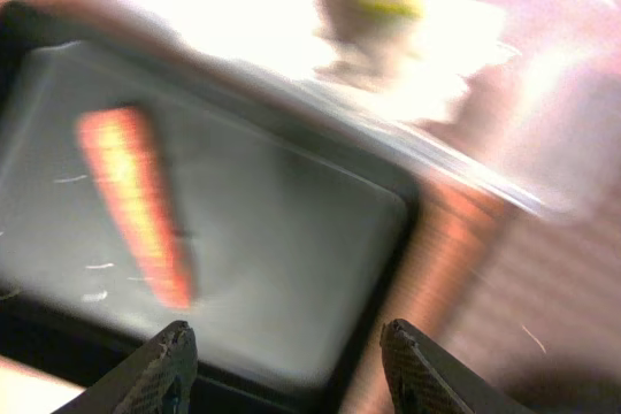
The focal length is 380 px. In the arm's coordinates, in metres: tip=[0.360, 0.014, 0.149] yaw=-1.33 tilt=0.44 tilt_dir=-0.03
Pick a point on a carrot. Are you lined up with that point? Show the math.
Carrot: at (115, 136)
Going straight down, the gripper lands at: (255, 250)
Error right in the picture ≈ -0.082 m
Error up in the picture ≈ 0.070 m
Picture right, in the arm's axes = (cos(yaw), sin(yaw)) = (cos(-1.33), sin(-1.33)) = (0.238, -0.971)
Picture up, in the arm's axes = (-sin(yaw), cos(yaw)) = (0.971, 0.238)
Move = error right × picture right + error up × picture up = -0.082 × (0.238, -0.971) + 0.070 × (0.971, 0.238) = (0.048, 0.096) m
New position = tip + move = (0.360, 0.014) + (0.048, 0.096) = (0.408, 0.110) m
Length of the move = √(0.048² + 0.096²) = 0.107 m
Lined up (within 0.02 m)? 0.107 ≥ 0.02, so no
